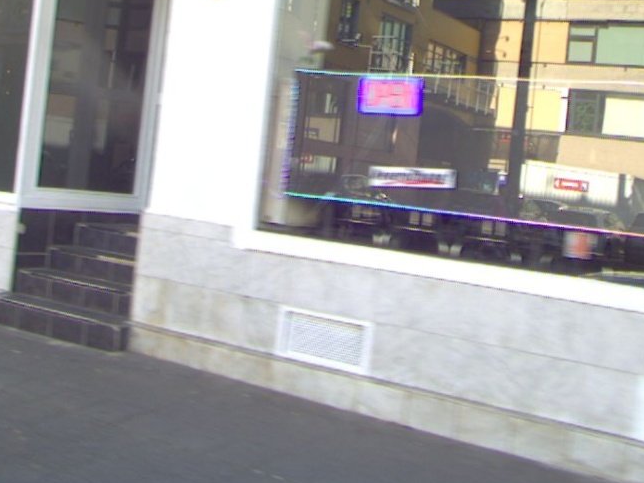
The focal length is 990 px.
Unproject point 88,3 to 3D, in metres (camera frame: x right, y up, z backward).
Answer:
(-1.84, 1.80, -7.70)

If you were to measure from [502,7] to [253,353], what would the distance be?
5388 mm

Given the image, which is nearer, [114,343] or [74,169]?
[114,343]

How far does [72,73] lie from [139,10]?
34.0 inches

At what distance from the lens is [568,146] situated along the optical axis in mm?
5102

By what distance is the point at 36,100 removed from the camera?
7.36 meters

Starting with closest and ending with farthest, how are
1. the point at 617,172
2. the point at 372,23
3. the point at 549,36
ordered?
the point at 617,172 < the point at 549,36 < the point at 372,23

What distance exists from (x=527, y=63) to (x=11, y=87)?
5.65 meters

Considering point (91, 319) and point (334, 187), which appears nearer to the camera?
point (334, 187)

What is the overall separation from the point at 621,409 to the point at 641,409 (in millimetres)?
106

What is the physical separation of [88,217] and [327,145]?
9.02 feet

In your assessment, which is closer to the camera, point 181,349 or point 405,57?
point 181,349

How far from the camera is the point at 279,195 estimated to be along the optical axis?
6265 millimetres

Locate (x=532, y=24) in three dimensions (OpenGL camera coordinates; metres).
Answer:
(2.25, 2.23, -10.48)

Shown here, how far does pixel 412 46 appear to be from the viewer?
13761 millimetres

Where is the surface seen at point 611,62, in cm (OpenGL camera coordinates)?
(318, 190, -1080)

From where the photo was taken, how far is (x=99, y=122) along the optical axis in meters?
8.00

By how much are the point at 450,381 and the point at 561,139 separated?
1389 mm

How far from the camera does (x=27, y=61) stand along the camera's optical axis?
23.5 ft

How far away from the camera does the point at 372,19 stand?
40.0 feet

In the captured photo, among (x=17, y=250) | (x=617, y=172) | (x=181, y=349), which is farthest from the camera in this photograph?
(x=17, y=250)

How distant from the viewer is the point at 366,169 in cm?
594

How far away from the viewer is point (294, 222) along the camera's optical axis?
6330mm
